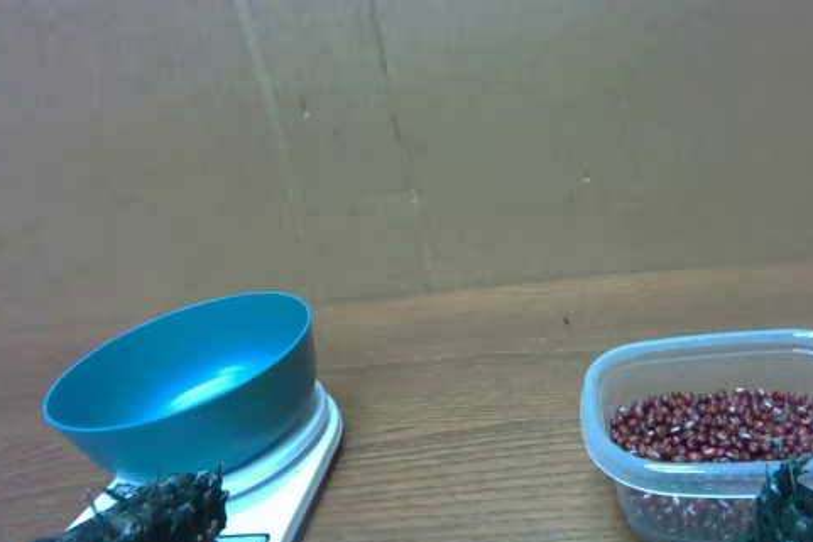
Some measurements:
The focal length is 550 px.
[request] For a grab at the centre of this view, which way should the robot correct to get the blue bowl at (230,348), right or left?
[reply] left
[request] If the camera pans steadily, which direction, right or left, makes the white scale at (276,483) drop out of view soonest?
[reply] right
